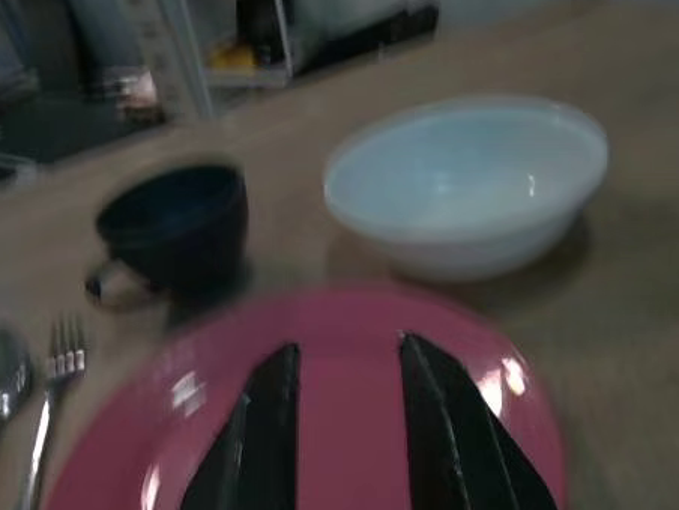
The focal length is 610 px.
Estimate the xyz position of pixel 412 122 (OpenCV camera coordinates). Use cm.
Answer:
(4.6, -8.3, 39.4)

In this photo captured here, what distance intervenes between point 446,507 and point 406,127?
34.1 centimetres

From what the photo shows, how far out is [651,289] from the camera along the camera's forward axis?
0.295 meters

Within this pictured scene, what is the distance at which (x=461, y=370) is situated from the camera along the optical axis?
9.0 centimetres

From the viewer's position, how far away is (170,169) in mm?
392

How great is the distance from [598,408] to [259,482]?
208 millimetres

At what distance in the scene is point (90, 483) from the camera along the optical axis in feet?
0.802

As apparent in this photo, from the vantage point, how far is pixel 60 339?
36.4cm

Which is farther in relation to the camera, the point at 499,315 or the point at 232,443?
the point at 499,315

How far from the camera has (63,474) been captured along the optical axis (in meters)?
0.247

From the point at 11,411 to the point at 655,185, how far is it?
38.0 cm

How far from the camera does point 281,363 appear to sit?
0.305 ft

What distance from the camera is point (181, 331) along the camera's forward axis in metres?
0.344

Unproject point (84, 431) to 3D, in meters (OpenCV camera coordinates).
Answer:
(-0.114, 0.079, 0.266)

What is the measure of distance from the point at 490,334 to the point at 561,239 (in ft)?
0.294

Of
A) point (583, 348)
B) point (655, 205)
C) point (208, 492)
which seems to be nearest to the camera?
point (208, 492)

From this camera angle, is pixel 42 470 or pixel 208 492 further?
pixel 42 470

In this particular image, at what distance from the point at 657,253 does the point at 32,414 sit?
0.330m

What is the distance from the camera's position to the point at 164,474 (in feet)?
0.831

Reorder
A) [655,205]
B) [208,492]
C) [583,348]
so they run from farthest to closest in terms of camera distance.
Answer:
[655,205]
[583,348]
[208,492]

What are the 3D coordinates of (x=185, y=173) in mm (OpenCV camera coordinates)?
(-98, -52, 391)

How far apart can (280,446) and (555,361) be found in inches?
8.55

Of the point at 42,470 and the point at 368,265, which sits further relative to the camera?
the point at 368,265
